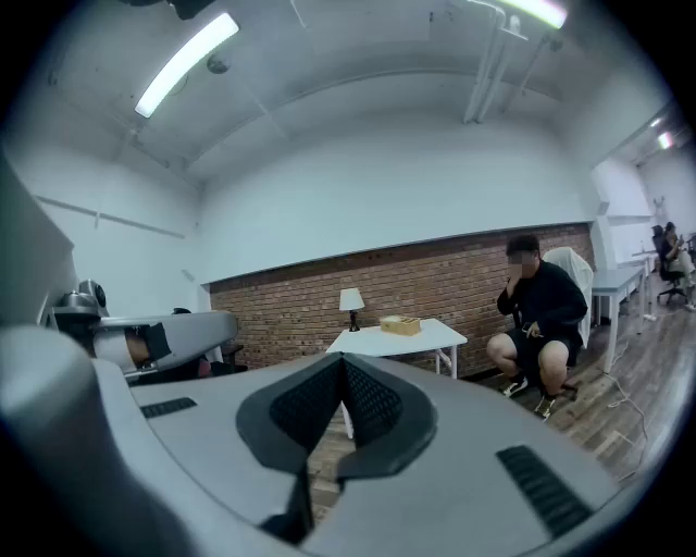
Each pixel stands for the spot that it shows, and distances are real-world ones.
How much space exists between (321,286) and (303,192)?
1.012 metres

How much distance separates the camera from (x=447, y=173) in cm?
129.5

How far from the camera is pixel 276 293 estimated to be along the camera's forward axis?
1.748 meters

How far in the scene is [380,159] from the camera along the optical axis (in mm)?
1446

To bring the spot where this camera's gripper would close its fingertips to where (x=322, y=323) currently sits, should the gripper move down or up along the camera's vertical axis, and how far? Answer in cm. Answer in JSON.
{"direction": "down", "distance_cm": 44.2}

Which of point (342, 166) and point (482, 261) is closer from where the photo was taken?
point (482, 261)

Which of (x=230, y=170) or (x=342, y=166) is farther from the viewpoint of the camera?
(x=230, y=170)

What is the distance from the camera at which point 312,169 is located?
160.1cm

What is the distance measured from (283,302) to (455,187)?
2099 mm

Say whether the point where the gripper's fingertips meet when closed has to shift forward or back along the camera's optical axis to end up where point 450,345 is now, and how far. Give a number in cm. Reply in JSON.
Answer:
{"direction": "forward", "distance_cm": 63.4}

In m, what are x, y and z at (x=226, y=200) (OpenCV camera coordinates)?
(-1.647, -1.021, 1.871)

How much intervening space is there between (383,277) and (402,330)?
0.578m

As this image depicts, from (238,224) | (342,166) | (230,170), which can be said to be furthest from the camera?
(230,170)

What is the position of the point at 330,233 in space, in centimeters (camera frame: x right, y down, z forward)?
(-14.8, -38.5, 150.4)

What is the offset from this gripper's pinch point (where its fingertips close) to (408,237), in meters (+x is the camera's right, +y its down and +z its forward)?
(0.543, -0.370, 1.238)

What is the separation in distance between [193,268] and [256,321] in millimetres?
1386

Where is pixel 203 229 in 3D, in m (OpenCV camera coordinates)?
(-2.114, -0.678, 1.955)

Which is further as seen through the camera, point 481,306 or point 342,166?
point 342,166

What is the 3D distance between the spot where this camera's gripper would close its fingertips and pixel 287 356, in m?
1.900

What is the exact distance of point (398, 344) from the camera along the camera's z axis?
2.932 feet

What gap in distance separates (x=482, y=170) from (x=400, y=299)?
1.581 meters

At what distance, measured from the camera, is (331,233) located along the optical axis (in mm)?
1501

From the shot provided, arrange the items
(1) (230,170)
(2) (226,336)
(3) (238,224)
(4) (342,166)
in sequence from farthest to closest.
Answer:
(1) (230,170) > (3) (238,224) > (4) (342,166) > (2) (226,336)

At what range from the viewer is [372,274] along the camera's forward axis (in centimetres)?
152.9

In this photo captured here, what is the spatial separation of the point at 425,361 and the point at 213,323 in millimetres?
1676

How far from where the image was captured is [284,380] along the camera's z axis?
0.221 ft

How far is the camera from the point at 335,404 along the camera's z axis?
9.6 centimetres
